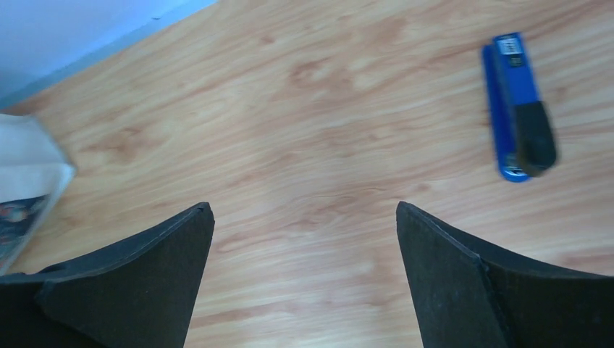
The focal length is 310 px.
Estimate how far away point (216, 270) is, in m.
0.43
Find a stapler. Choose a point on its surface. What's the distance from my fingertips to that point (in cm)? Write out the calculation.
Where the fingertips would meet: at (291, 210), depth ≈ 14.9 cm
Stapler: at (523, 135), depth ≈ 28.0 cm
Ahead = object depth − fingertip depth = 28.0 − 14.9 = 13.1 cm
Right of the fingertips ≈ 20.6 cm
Down from the fingertips ≈ -5.1 cm
Straight-line distance = √(ahead² + right² + down²) = √(13.1² + 20.6² + (-5.1)²) = 24.9 cm
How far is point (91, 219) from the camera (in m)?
0.50
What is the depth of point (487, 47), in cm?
34.1
